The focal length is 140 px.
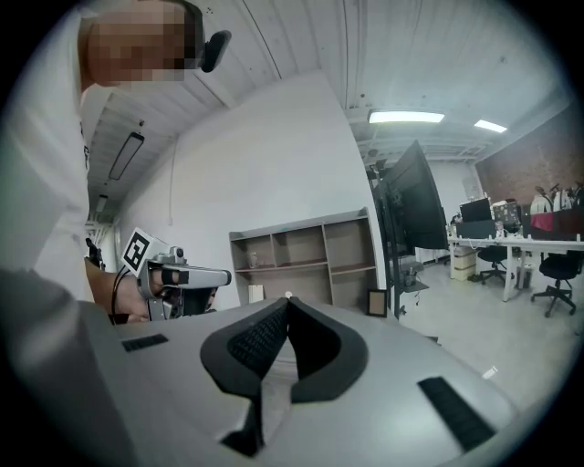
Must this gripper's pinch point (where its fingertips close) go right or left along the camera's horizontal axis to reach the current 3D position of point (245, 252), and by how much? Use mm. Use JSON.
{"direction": "left", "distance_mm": 359}

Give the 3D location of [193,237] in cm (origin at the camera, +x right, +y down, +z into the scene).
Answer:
(-96.9, 5.8, 116.5)

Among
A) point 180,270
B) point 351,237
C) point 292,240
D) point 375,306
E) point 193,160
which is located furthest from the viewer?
point 193,160

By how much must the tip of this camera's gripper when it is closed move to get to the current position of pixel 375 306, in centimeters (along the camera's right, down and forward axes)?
(46.0, 36.4, 53.3)

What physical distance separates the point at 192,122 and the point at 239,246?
1893 millimetres

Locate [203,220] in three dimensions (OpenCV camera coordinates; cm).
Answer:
(-83.8, -10.6, 113.6)

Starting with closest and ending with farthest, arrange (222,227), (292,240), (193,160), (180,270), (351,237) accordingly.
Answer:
1. (180,270)
2. (351,237)
3. (292,240)
4. (222,227)
5. (193,160)

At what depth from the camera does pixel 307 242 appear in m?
0.902

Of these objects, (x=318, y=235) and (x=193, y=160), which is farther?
(x=193, y=160)

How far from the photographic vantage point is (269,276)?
3.167 feet

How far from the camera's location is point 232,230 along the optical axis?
1.045 meters

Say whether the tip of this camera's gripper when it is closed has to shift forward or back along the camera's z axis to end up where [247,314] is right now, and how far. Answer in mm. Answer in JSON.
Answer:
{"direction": "back", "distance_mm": 34}

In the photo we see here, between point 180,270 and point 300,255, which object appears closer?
point 180,270

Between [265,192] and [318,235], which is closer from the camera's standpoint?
[318,235]

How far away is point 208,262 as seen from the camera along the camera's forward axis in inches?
43.60

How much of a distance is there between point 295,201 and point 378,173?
96.9 cm

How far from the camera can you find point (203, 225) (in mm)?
1130

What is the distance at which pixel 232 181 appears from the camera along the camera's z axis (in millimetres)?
1061

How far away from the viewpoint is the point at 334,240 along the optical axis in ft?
2.821

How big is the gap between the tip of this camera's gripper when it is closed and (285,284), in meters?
0.889

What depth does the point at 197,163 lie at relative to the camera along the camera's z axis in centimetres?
120.2

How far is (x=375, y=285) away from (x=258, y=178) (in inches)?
42.43

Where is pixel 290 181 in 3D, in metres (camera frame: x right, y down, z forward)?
(-0.021, -0.351, 0.936)

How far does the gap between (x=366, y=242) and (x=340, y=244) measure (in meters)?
0.160

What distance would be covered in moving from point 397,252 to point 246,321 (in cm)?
142.1

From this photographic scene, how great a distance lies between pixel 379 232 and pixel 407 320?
1.670 metres

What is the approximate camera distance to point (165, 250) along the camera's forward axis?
203 millimetres
